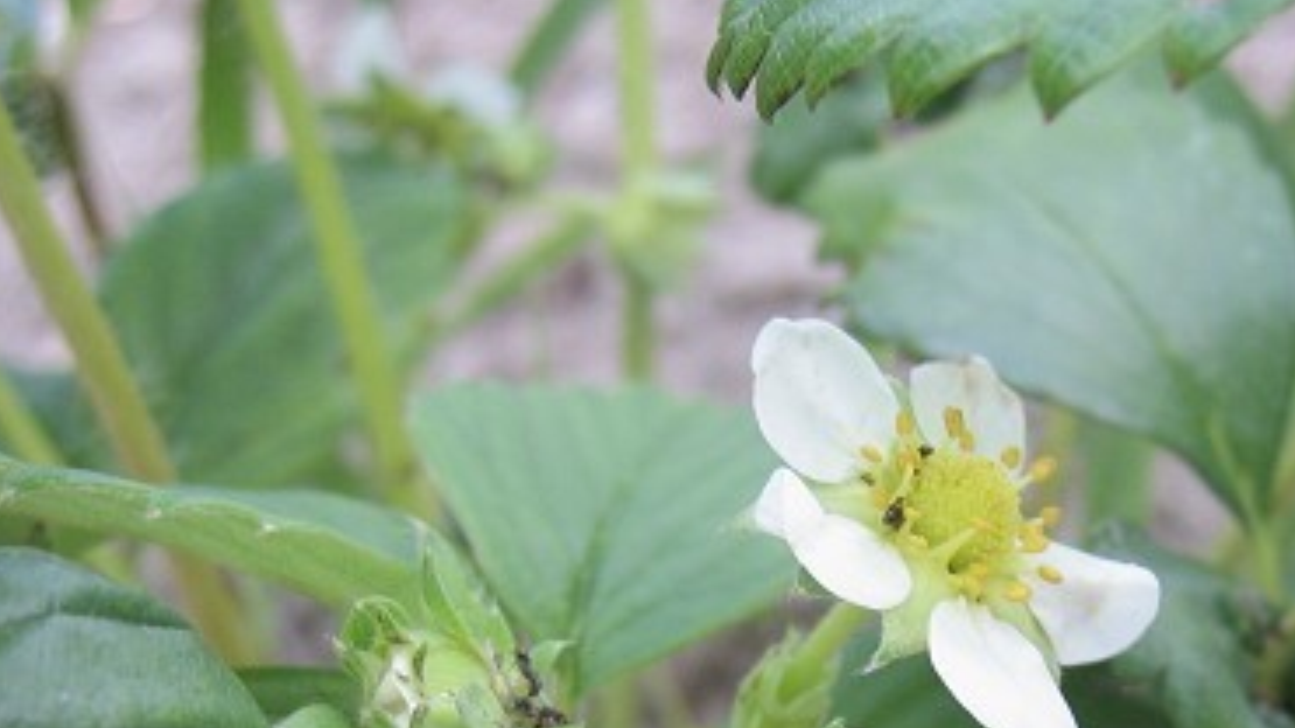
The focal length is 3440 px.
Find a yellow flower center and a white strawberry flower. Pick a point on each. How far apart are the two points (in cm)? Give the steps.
Yellow flower center: pixel (971, 519), depth ~ 18.1 cm
White strawberry flower: pixel (939, 526), depth ~ 18.1 cm
Offset across the image ~ 0.2 cm
Depth offset = 18.1 - 18.1 = 0.0 cm
Total distance = sqrt(offset across the image**2 + depth offset**2) = sqrt(0.2**2 + 0.0**2) = 0.2 cm
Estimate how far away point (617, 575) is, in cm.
20.1
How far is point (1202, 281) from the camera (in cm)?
21.9
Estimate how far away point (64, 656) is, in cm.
15.9
